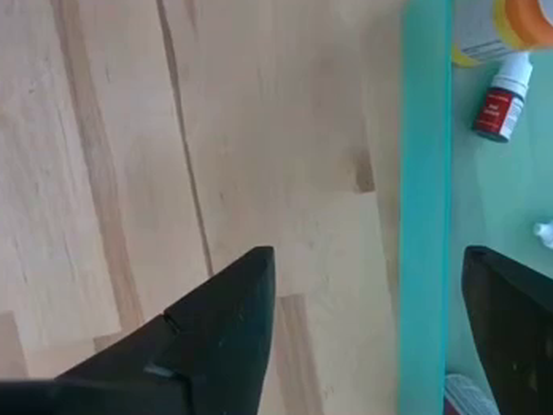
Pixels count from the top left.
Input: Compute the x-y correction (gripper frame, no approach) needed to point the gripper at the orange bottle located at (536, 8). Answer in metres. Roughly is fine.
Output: right: 0.06 m, up: 0.05 m
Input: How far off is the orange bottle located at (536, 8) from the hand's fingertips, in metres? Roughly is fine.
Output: 0.13 m
